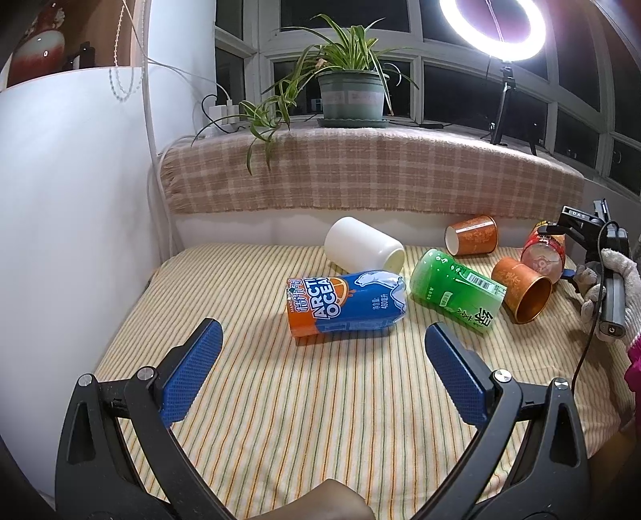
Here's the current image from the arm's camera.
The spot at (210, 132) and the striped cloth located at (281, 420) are 57.6 cm apart.
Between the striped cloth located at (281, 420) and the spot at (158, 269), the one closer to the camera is the striped cloth located at (281, 420).
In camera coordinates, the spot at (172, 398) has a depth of 6.0 cm.
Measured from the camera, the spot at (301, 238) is 45.0 cm away.
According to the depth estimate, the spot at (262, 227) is 44.5 cm from the camera.
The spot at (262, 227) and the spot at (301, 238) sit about 7.6 cm from each other.
